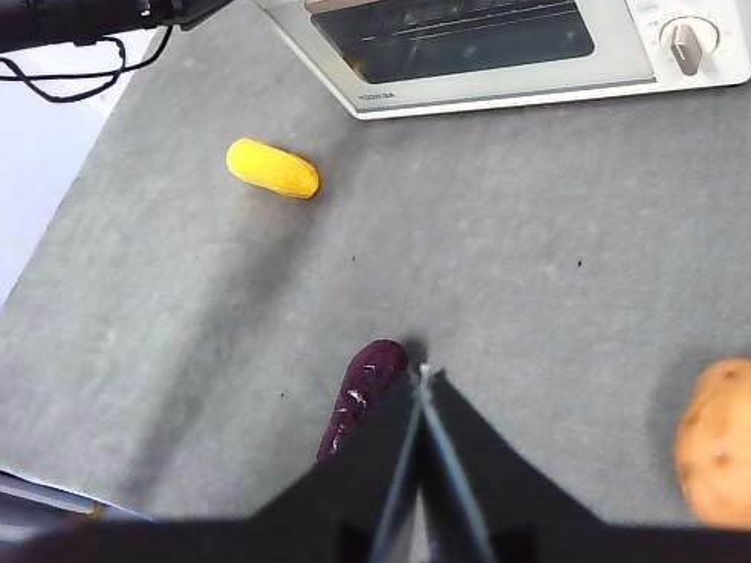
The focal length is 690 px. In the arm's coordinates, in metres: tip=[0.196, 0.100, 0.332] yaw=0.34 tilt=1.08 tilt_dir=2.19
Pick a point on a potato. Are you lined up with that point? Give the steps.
Potato: pixel (744, 442)
Where the gripper would land if lowered vertically: below the image
Offset right in the image: about 0.046 m
Offset up in the image: about 0.073 m
Image right, in the arm's axes = (cos(yaw), sin(yaw)) = (cos(0.34), sin(0.34)) = (0.943, 0.333)
Image up, in the arm's axes = (-sin(yaw), cos(yaw)) = (-0.333, 0.943)
Move = offset right * image right + offset up * image up = 0.046 * (0.943, 0.333) + 0.073 * (-0.333, 0.943) = (0.019, 0.084) m
Goal = tip + move = (0.196, 0.100) + (0.019, 0.084) = (0.215, 0.184) m
Distance to move = sqrt(0.019^2 + 0.084^2) = 0.086 m
Lined up (within 0.02 m)? 0.086 >= 0.02, so no
